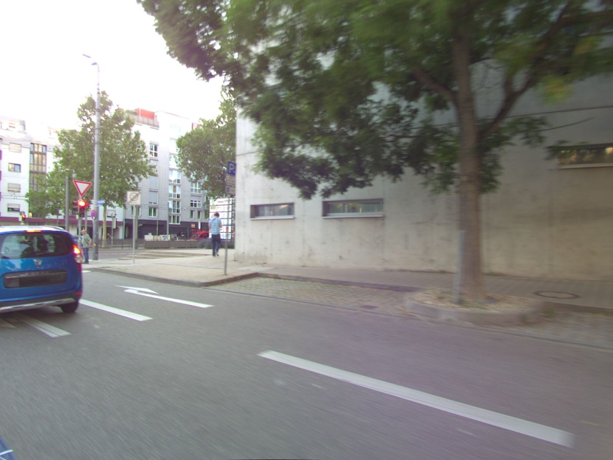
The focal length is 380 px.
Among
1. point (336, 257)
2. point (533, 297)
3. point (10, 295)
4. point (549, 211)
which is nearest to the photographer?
point (10, 295)

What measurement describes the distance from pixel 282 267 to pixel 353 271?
2.74m

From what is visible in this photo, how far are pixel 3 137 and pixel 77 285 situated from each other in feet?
192

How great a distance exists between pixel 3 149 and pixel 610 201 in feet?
210

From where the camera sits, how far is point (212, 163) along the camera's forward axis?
48.2 m

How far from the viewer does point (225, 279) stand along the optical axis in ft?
36.3

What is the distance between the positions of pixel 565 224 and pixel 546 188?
955mm

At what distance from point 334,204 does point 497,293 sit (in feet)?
20.2

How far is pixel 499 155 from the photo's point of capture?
7.51m

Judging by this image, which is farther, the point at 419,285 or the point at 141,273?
the point at 141,273

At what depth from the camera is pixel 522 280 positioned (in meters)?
9.88

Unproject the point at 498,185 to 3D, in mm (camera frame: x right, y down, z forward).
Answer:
(3499, -796, 7317)

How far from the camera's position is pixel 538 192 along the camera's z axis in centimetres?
1022

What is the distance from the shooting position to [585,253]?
32.3ft

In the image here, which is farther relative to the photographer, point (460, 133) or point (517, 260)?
point (517, 260)

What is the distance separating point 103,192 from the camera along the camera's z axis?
32.8 metres

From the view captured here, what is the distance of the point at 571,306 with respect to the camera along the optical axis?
7171mm

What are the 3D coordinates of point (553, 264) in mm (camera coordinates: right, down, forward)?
(6146, 845, 10065)

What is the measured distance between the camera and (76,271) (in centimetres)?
662

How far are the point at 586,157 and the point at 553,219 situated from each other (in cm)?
351

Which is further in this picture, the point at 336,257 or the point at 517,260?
the point at 336,257

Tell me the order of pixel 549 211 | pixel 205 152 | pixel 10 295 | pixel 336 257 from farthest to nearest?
pixel 205 152 → pixel 336 257 → pixel 549 211 → pixel 10 295

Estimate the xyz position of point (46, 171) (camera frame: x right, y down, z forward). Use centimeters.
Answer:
(-3846, -837, 5375)
